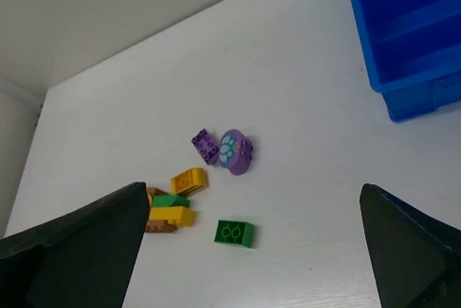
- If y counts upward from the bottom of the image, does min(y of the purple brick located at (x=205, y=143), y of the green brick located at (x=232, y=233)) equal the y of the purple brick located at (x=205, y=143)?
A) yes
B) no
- B)
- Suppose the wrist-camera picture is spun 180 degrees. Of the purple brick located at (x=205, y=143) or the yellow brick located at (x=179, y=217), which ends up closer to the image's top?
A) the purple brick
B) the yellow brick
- B)
